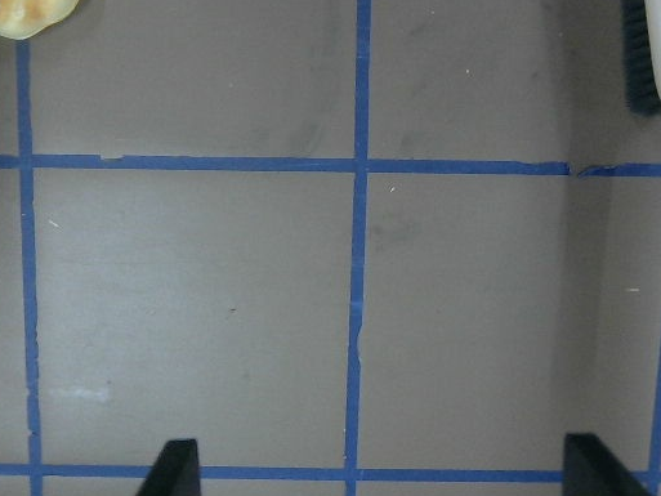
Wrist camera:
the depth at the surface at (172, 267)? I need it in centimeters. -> around 44.6 cm
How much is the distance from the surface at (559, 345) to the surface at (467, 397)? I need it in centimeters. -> around 8.1 cm
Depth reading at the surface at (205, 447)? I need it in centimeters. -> around 46.7 cm
